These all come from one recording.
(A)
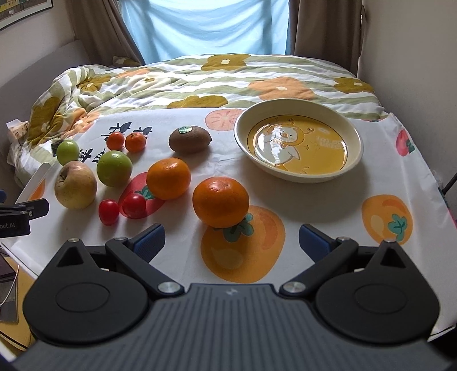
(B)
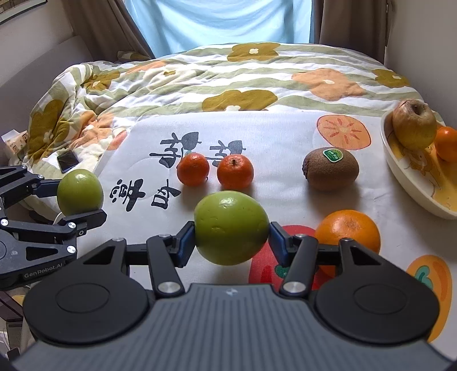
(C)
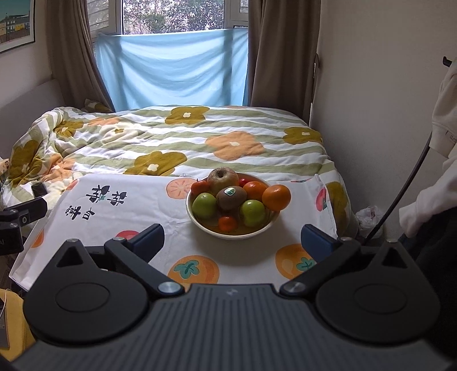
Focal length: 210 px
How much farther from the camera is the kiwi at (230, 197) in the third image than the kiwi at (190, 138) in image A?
9.9 cm.

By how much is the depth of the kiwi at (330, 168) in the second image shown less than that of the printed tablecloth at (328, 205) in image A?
6.0 cm.

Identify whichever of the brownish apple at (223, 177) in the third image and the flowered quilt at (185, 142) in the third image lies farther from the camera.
The flowered quilt.

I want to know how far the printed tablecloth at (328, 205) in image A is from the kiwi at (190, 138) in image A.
21.7 cm.

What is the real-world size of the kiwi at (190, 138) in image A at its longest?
6.7 cm.

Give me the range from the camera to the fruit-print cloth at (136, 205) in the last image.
47.2 cm.

